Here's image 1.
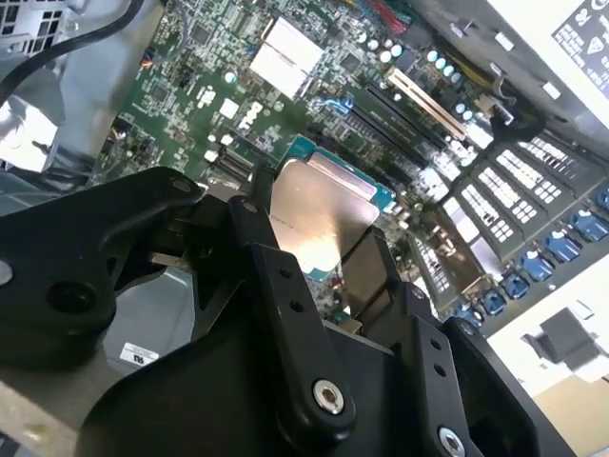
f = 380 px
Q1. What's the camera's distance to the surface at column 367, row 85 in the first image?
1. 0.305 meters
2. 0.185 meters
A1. 1

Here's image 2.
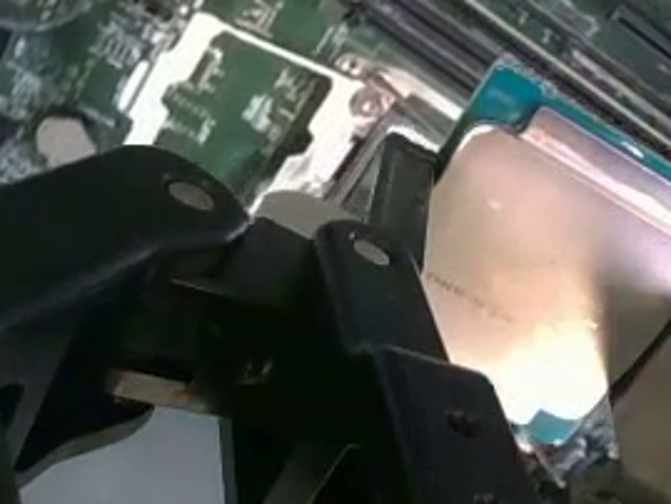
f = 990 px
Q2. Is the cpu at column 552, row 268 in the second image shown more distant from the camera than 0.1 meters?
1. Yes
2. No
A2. 1

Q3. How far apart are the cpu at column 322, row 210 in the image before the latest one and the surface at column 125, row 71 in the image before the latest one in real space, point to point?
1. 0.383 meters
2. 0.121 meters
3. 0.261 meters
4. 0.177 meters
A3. 3

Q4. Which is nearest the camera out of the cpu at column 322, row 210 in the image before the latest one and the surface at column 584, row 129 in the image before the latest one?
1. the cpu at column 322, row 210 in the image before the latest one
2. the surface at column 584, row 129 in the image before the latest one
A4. 1

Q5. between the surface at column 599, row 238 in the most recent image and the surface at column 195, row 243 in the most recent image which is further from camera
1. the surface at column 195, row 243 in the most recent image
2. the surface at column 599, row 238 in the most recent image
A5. 2

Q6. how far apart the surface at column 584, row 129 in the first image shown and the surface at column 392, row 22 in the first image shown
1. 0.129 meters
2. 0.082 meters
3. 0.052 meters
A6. 1

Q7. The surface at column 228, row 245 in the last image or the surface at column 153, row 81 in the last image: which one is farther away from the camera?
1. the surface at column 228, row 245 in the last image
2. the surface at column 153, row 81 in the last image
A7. 2

